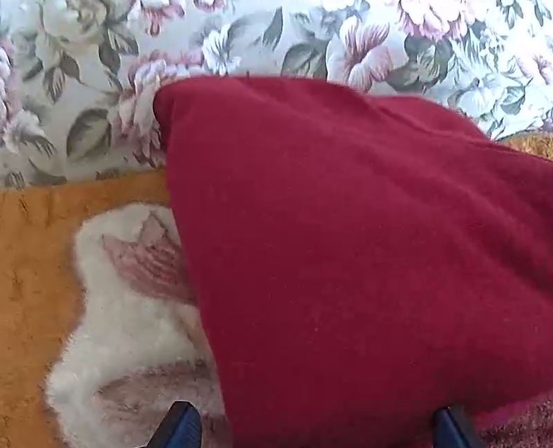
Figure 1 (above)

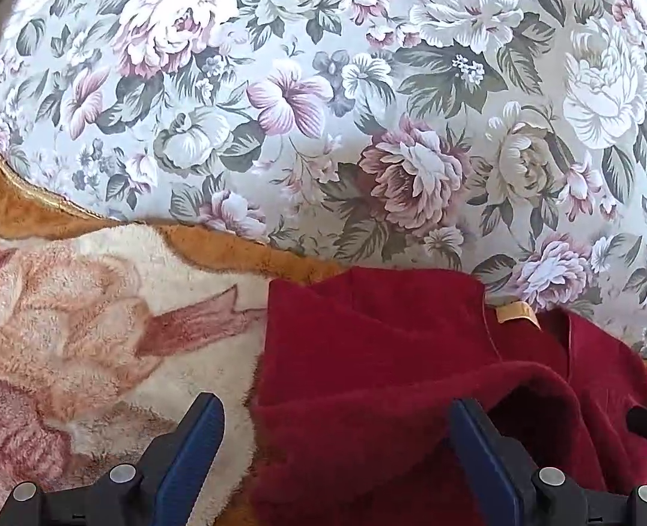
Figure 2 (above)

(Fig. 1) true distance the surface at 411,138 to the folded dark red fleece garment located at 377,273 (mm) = 95
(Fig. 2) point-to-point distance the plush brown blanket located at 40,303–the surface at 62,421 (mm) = 102
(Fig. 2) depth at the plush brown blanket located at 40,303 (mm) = 205
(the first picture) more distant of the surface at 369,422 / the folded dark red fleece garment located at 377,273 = folded dark red fleece garment located at 377,273
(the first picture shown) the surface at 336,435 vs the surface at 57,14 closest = surface at 336,435
